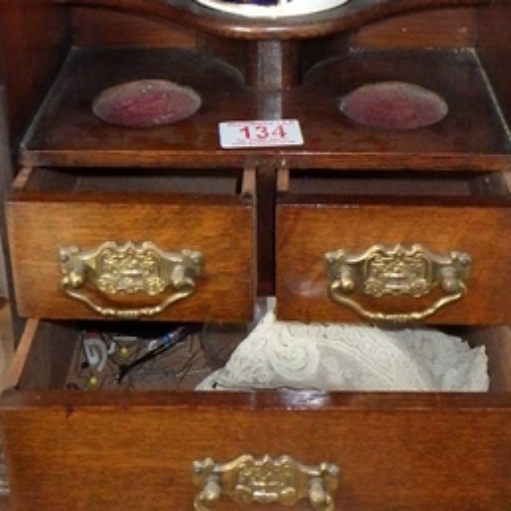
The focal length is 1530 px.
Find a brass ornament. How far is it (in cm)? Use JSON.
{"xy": [264, 490], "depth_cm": 78.6}
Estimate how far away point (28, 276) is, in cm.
82.4
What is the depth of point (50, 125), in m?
0.880
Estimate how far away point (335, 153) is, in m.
0.846
